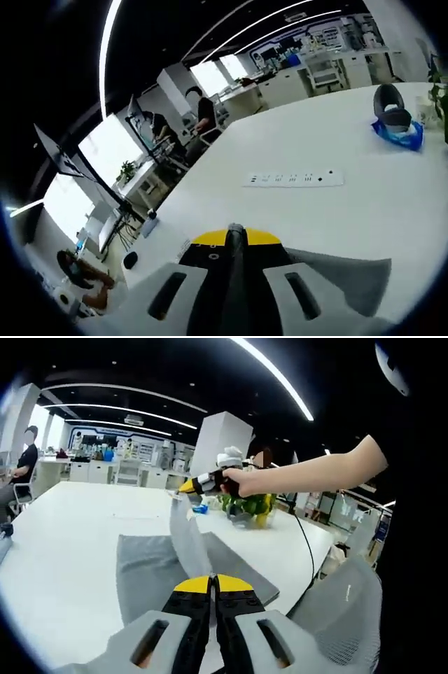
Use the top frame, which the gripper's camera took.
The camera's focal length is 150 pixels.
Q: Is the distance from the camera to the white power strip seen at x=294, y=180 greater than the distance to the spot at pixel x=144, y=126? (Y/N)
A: N.
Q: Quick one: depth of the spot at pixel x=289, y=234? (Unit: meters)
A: The spot at pixel x=289, y=234 sits about 0.247 m away.
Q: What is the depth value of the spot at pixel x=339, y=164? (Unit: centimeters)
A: Depth: 29.0 cm.
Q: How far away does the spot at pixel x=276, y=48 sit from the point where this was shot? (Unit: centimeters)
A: Around 407.6 cm.
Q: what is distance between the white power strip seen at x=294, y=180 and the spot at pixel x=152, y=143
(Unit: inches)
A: I'd say 71.1 in.
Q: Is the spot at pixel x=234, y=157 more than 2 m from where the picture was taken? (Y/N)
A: N.
